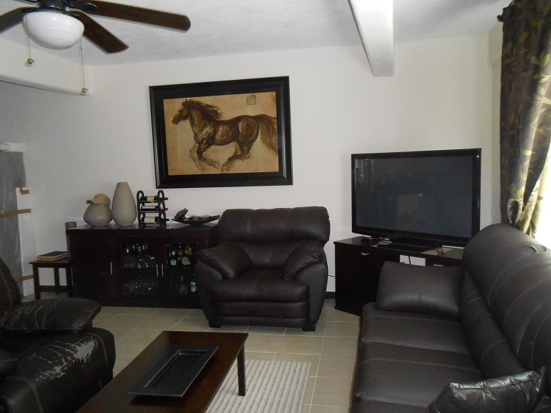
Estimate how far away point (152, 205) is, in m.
4.198
